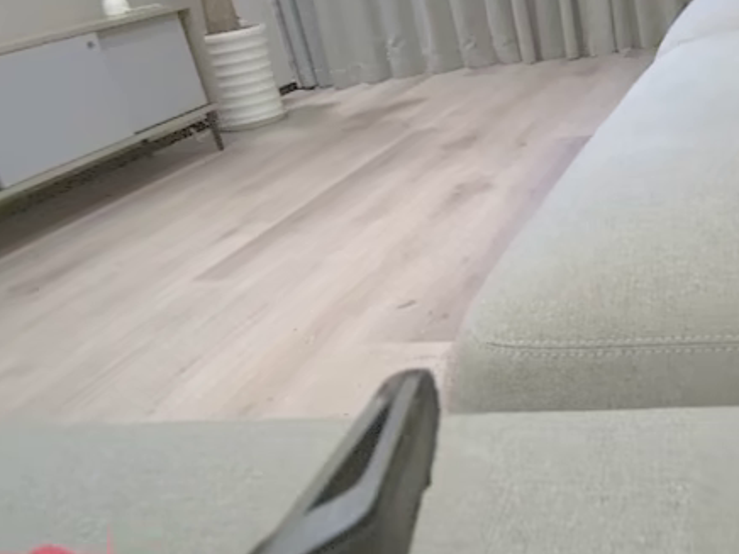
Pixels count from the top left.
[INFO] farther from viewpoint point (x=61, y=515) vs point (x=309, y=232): point (x=309, y=232)
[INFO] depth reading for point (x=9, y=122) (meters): 2.5
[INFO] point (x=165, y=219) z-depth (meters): 2.5
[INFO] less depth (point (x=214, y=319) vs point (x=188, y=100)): point (x=214, y=319)
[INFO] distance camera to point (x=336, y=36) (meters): 4.0
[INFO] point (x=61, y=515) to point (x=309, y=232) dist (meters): 1.6
